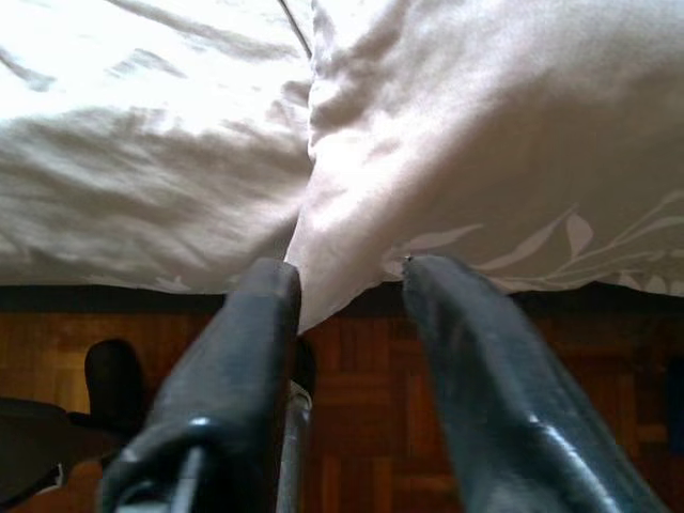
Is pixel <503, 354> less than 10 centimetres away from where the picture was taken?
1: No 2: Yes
2
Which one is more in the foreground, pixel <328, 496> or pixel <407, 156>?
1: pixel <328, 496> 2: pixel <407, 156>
2
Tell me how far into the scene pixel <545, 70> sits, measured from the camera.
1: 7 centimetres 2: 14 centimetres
2
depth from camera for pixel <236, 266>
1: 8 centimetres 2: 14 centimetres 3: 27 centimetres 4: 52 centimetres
3
